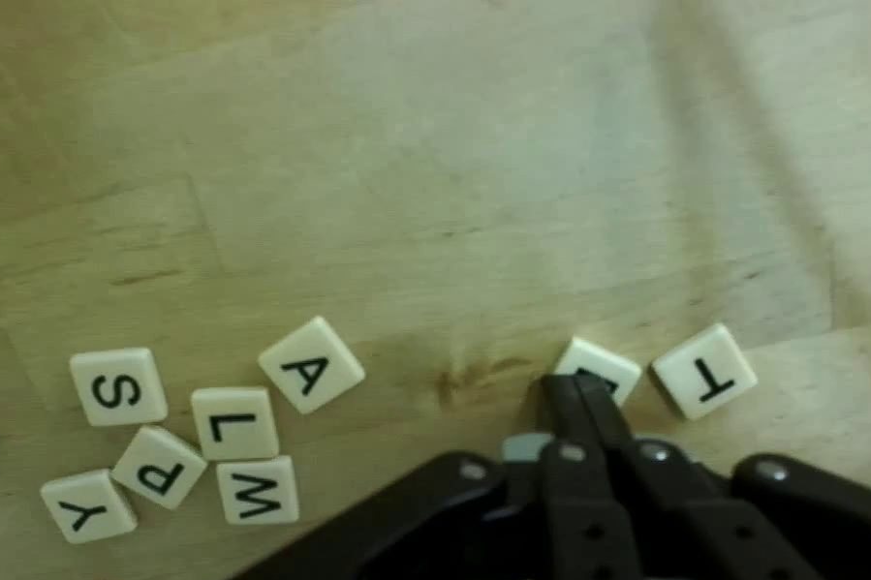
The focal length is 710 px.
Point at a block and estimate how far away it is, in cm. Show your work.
Pixel: (311, 365)
Endpoints: (278, 389), (345, 344)
Span in the image = √((345 − 278)² + (389 − 344)²) = 81 px
Real span ≈ 2.0 cm
Distance = focal length × real span / span in the image = 710 × 2.0 / 81 = 17.5 cm
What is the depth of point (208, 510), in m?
0.19
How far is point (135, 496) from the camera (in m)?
0.19
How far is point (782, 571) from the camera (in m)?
0.09
